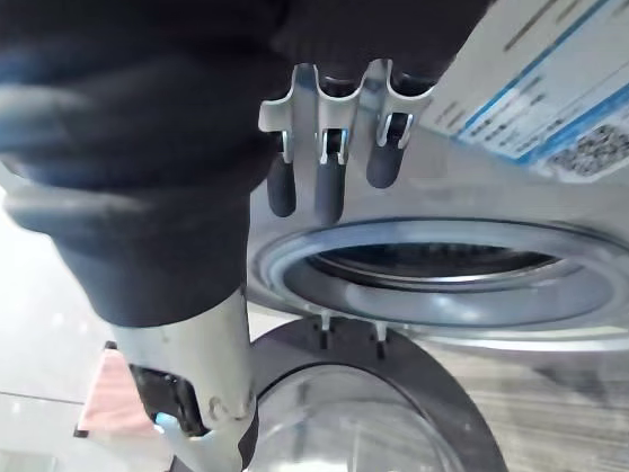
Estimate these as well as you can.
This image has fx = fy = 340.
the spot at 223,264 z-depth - 6.1 cm
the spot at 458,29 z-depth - 9.0 cm
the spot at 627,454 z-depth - 51.5 cm
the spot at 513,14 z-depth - 8.8 cm
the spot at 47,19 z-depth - 3.9 cm
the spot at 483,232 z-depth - 24.4 cm
